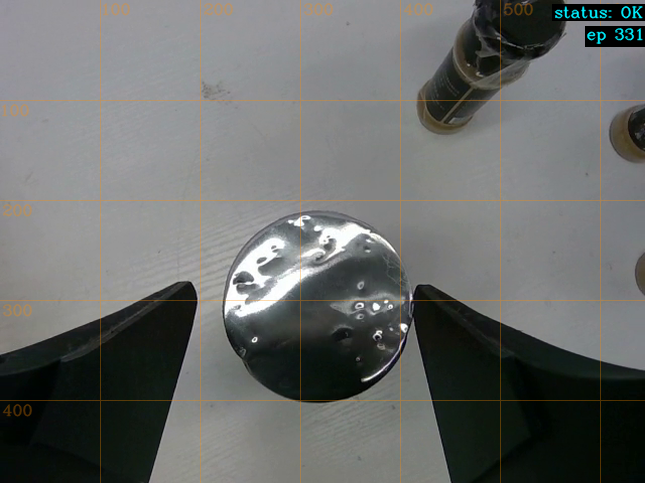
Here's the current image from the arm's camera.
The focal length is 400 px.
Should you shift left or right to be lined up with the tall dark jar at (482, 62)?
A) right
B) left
A
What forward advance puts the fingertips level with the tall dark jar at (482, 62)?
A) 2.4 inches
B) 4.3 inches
B
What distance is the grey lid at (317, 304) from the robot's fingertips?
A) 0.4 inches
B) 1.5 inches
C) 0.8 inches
B
